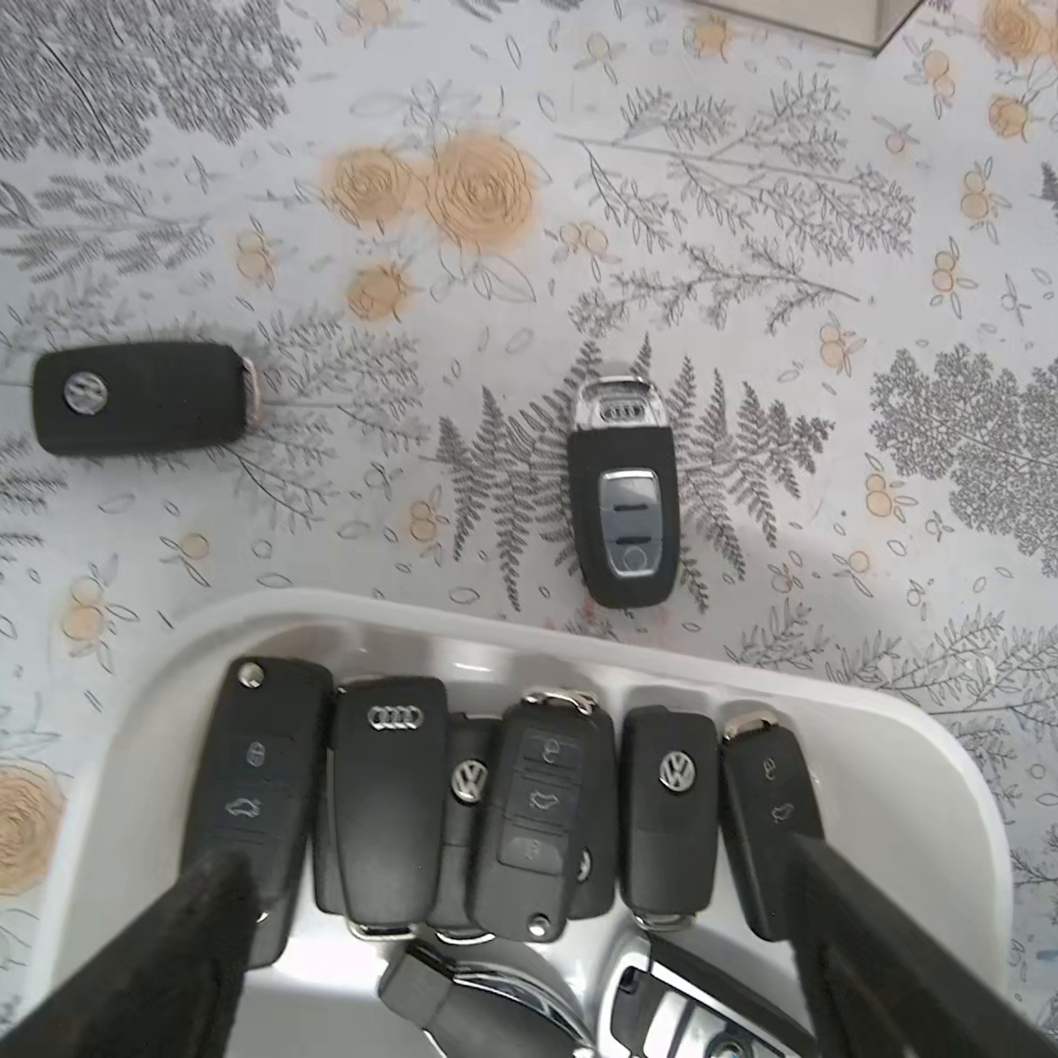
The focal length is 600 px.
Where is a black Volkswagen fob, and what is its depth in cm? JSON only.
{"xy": [139, 398], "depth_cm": 19.4}
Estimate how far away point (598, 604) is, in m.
0.22
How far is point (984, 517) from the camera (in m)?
0.25
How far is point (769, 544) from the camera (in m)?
0.23
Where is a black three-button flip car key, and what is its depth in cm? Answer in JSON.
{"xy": [543, 805], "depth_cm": 19.3}
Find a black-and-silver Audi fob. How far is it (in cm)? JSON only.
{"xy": [625, 493], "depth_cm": 21.3}
